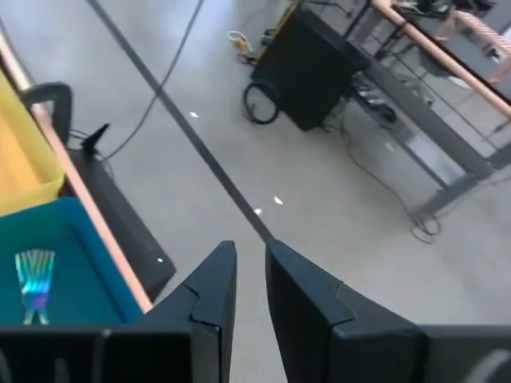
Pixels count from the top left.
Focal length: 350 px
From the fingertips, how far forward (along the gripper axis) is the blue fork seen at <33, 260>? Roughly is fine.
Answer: Something like 0.27 m.
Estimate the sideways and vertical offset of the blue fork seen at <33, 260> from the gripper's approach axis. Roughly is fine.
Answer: It's 0.24 m to the left and 0.17 m down in the gripper's frame.
